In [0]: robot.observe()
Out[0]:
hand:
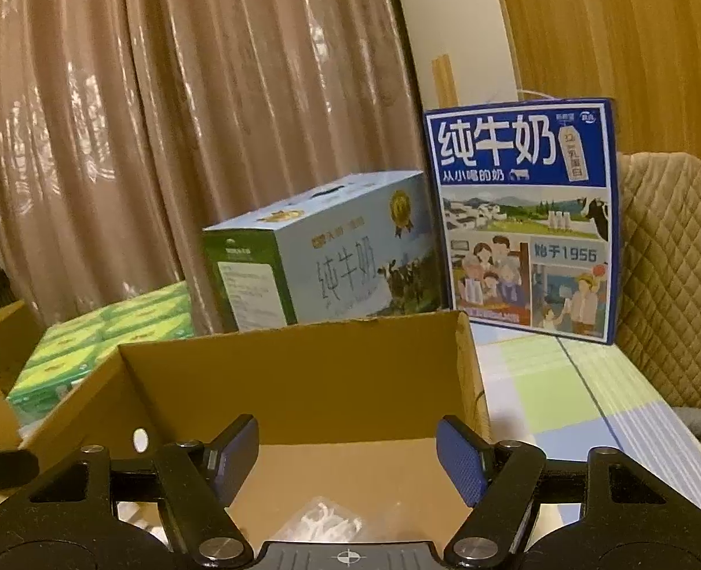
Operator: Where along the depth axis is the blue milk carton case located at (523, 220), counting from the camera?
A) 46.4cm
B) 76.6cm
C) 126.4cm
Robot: A
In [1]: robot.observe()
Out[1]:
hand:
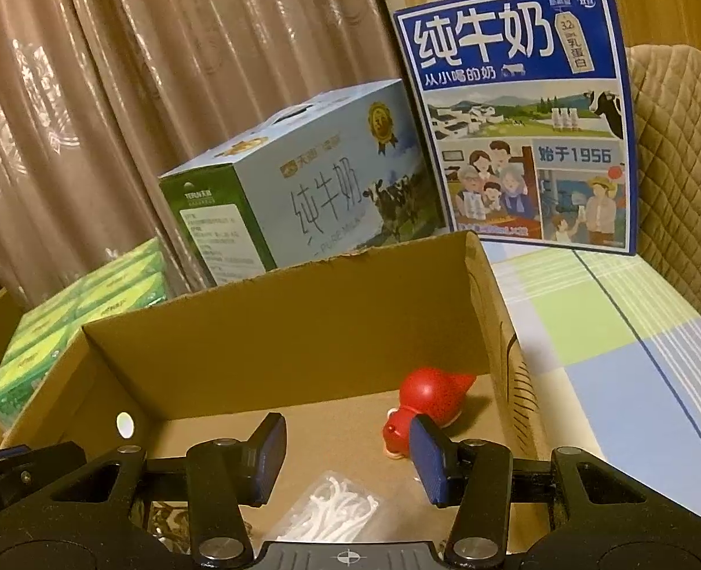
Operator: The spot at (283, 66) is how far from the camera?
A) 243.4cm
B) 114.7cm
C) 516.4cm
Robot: B
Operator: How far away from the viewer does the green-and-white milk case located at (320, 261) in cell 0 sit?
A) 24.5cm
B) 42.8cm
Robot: B
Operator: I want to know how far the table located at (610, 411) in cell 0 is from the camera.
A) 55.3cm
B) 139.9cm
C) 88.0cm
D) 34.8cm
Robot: D
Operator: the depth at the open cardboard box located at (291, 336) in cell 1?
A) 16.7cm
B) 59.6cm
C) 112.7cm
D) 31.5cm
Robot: D
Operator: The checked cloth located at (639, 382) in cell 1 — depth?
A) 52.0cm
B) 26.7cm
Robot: B
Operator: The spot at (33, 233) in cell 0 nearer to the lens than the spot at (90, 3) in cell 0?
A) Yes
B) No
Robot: B
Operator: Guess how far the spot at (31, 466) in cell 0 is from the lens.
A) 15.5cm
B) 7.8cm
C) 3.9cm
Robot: A
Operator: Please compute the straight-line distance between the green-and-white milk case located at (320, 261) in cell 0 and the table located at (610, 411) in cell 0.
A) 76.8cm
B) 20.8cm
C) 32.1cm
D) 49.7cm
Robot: C
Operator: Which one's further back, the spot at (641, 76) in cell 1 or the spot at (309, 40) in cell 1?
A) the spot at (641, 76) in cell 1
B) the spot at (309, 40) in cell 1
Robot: B
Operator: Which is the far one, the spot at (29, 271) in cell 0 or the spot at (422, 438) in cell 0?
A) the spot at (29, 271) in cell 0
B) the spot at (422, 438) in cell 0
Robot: A
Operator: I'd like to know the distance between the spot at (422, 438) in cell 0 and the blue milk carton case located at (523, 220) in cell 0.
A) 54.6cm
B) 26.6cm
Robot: B
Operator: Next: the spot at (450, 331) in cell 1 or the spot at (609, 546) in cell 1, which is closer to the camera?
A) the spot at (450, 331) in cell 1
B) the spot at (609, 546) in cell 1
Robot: B
